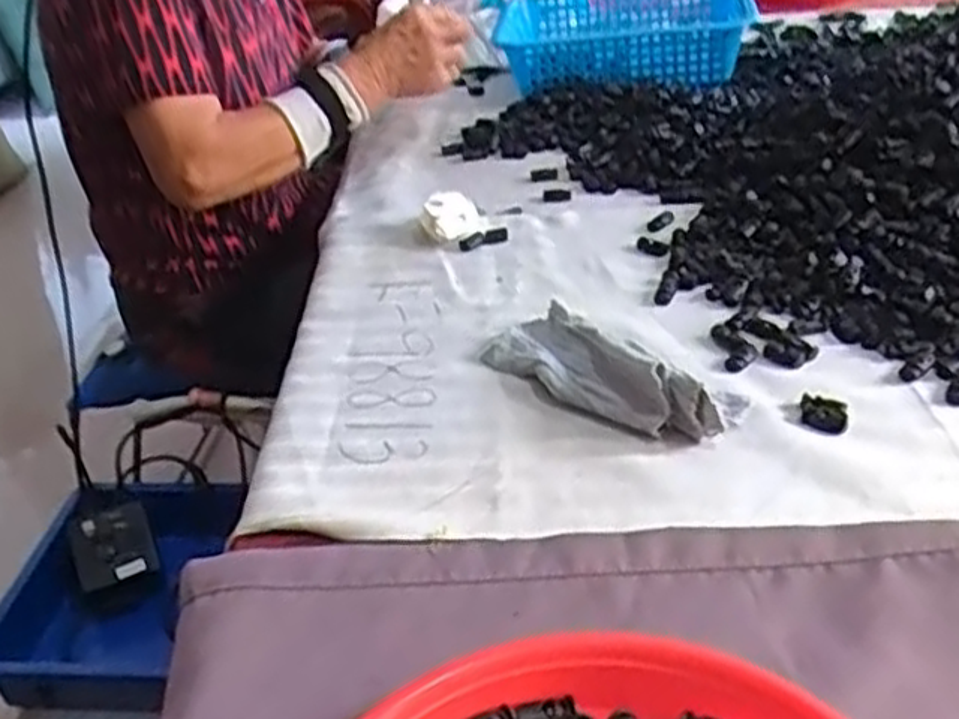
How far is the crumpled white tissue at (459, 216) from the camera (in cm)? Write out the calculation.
Opposite edges: (420, 219), (489, 219)
True size: about 6.1 cm
Size in pixels = 489 - 420 = 69 px
Focal length: about 1000 px
Depth = focal length * true size / size in pixels = 1000 * 6.1 / 69 = 88.4 cm
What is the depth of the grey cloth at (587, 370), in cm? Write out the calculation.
Opposite edges: (509, 327), (721, 432)
True size: about 15.5 cm
Size in pixels = sqrt((721 - 509)^2 + (432 - 327)^2) = 237 px
Depth = focal length * true size / size in pixels = 1000 * 15.5 / 237 = 65.4 cm
